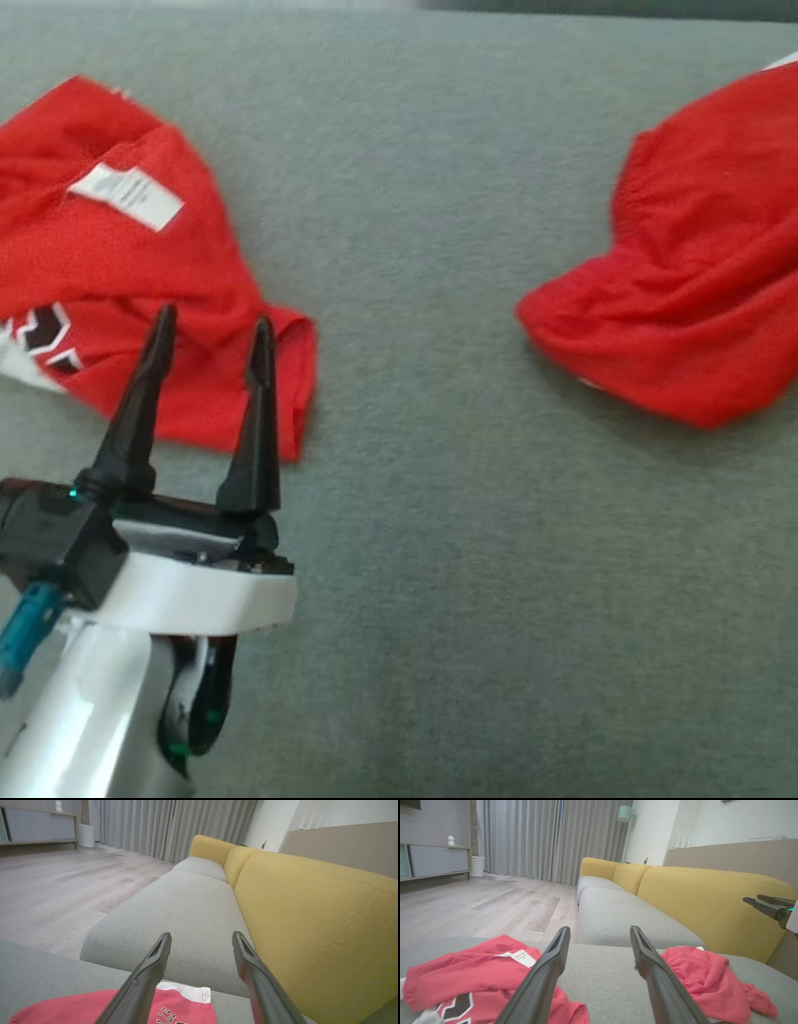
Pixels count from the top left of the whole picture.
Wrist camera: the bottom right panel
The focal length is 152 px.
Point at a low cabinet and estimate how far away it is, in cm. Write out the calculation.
Pixel: (433, 859)
Endpoints: (435, 844), (435, 876)
Size in pixels = 876 − 844 = 32 px
Physical size ≈ 35.2 cm
Depth = focal length × physical size ÷ size in pixels = 152 × 35.2 ÷ 32 = 167.2 cm
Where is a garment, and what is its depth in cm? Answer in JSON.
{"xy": [698, 974], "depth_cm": 28.2}
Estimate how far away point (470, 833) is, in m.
2.356
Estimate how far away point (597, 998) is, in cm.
24.1
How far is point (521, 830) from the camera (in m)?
3.045
